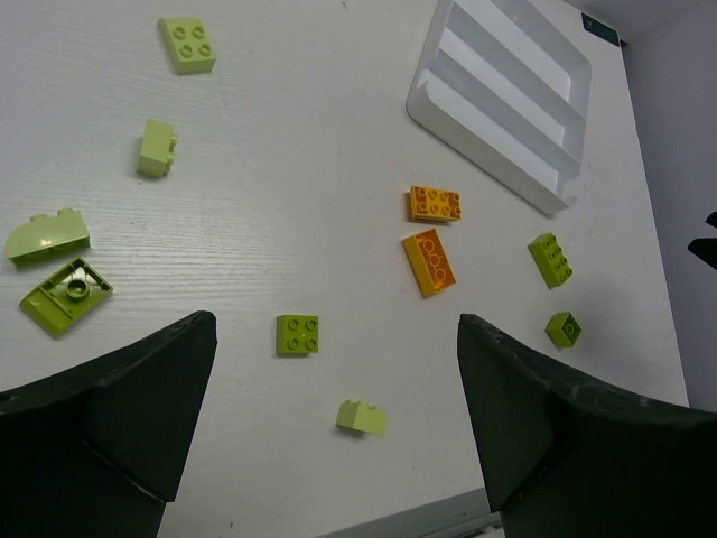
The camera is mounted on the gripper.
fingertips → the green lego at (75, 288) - 24 cm
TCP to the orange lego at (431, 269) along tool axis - 21 cm
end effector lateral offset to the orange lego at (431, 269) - 9 cm to the right
